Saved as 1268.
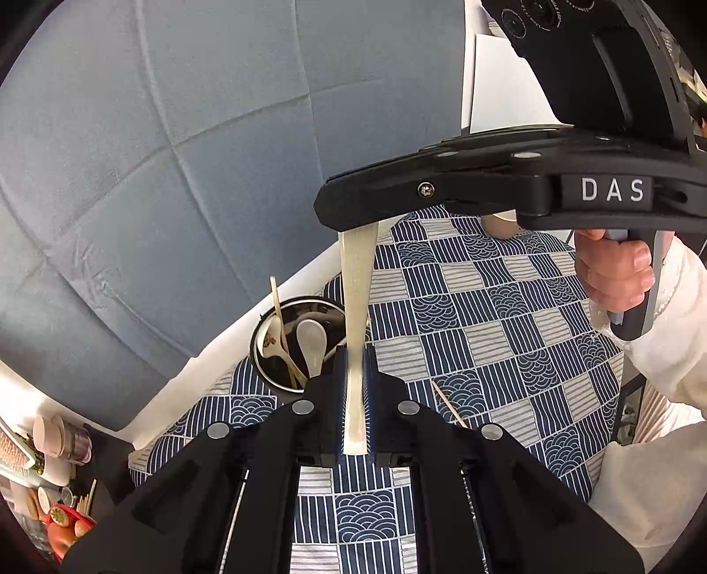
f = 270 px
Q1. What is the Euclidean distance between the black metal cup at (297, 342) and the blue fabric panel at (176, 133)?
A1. Around 0.276 m

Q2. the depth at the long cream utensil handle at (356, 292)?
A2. Around 0.120 m

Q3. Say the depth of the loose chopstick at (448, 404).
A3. Around 0.332 m

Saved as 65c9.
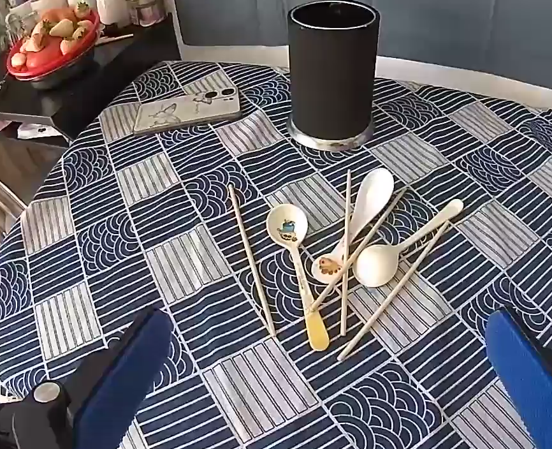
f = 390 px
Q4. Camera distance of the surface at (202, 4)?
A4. Around 0.645 m

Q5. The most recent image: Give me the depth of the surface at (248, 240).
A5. Around 0.403 m

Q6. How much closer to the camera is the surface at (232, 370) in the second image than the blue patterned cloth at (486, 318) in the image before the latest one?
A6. 0.106 m

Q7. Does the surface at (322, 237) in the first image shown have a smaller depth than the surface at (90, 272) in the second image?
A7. Nope

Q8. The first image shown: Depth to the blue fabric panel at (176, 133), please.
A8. Around 0.215 m

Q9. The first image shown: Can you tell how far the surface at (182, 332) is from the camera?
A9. Around 0.354 m

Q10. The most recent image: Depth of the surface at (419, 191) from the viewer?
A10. Around 0.424 m

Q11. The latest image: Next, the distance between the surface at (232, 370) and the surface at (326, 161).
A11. Around 0.268 m

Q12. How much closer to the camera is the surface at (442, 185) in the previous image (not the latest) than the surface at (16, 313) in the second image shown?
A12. 0.292 m

